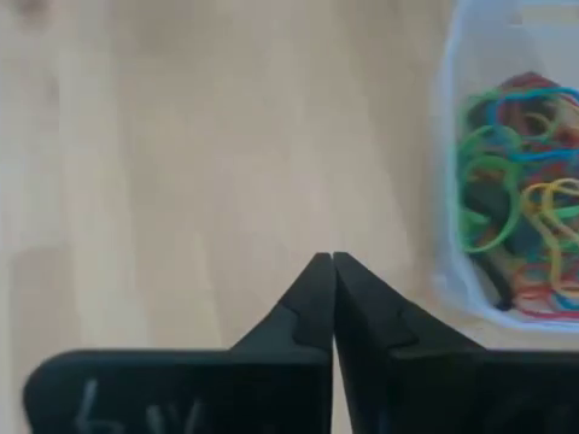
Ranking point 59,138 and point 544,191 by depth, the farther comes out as point 59,138.
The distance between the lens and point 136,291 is 26.9 centimetres.
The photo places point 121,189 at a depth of 28.8 centimetres.
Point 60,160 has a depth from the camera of 29.5 centimetres.
